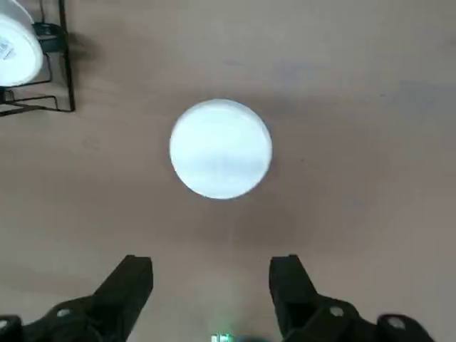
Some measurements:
breadth of the round white plastic plate	17 centimetres
d(the round white plastic plate at (220, 149), the glossy white mug at (18, 53))	30 centimetres
